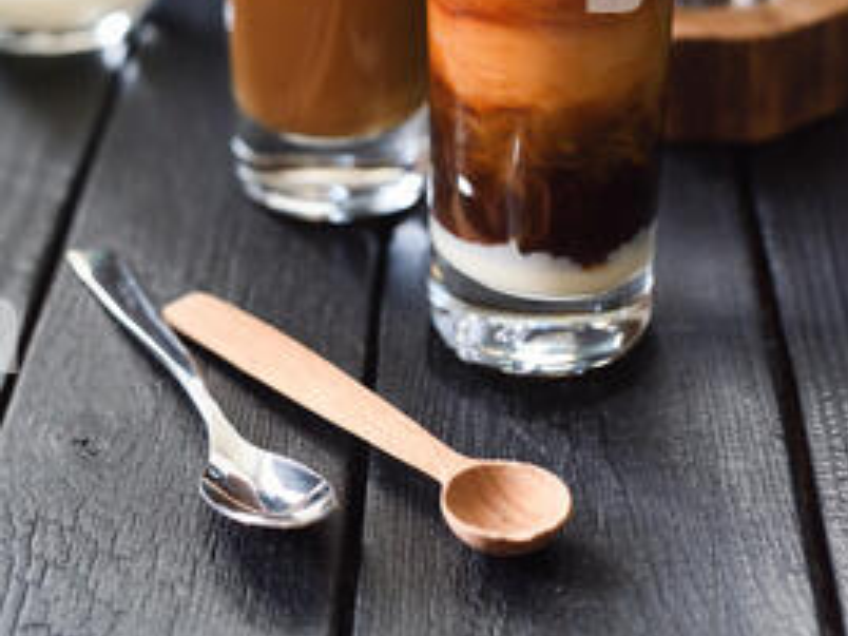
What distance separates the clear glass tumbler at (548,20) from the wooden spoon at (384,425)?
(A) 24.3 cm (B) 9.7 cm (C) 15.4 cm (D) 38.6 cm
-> B
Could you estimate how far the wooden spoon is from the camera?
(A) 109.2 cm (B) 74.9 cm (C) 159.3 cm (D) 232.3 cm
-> B
